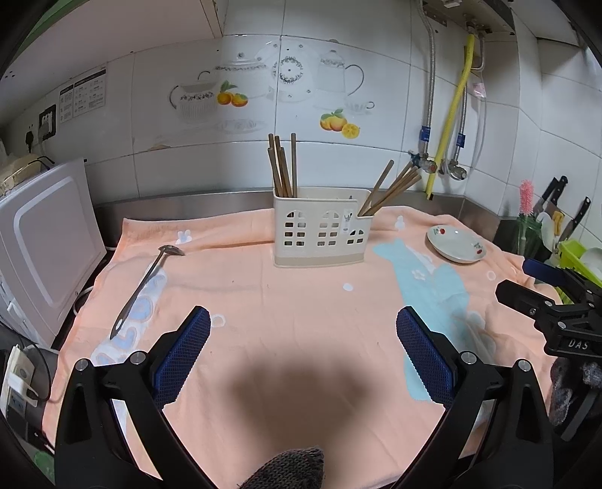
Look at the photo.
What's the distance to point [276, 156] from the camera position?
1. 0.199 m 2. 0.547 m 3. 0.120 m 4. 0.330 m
4
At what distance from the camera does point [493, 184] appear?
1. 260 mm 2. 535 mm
2
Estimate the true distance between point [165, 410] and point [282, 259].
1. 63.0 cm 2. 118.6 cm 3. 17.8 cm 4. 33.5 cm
4
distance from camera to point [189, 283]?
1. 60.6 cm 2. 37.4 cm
2
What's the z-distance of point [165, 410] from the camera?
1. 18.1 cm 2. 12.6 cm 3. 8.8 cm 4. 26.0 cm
1
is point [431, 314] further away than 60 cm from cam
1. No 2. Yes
1
